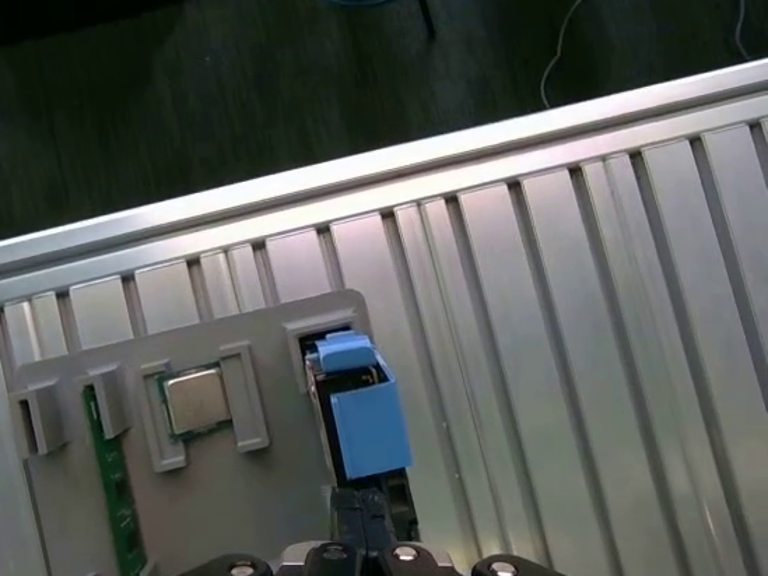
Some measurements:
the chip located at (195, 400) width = 1.2 inches
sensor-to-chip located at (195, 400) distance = 12.0 inches
